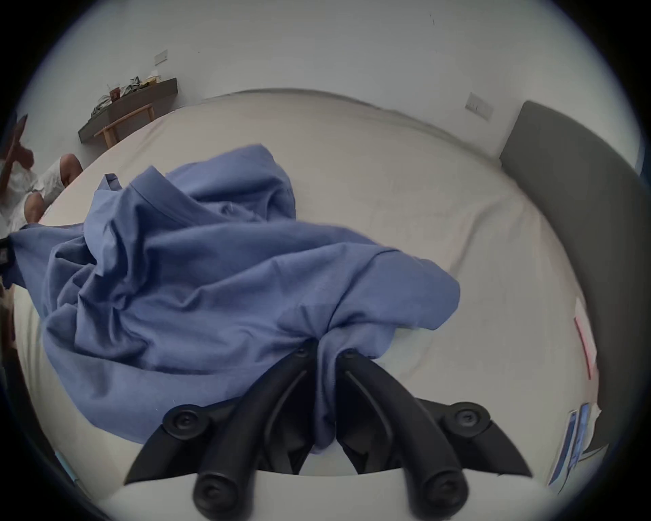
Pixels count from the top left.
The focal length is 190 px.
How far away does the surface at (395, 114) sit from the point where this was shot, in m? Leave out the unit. 0.755
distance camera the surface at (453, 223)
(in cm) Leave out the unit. 21.7
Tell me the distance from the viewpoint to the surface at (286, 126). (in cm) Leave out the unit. 35.8
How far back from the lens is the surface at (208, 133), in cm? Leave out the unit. 31.9
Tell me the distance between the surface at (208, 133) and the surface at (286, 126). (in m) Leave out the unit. 0.181
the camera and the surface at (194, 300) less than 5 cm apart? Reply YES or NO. NO
